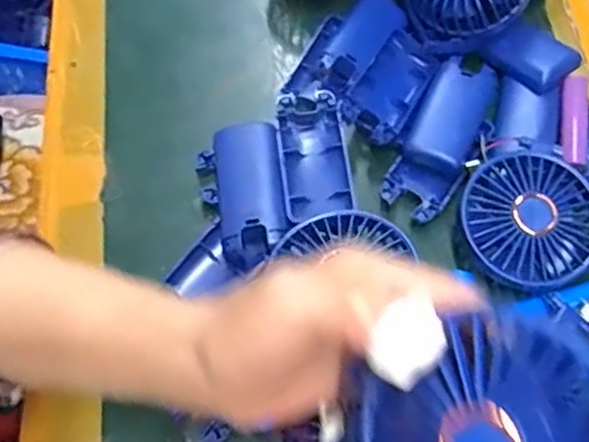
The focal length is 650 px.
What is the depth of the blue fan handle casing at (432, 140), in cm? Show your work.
Edges: (484, 64), (415, 223)
Real size: about 12.1 cm
Apparent size = sqrt((484 - 415)^2 + (223 - 64)^2) = 173 px
Depth = focal length * real size / apparent size = 650 * 12.1 / 173 = 45.5 cm
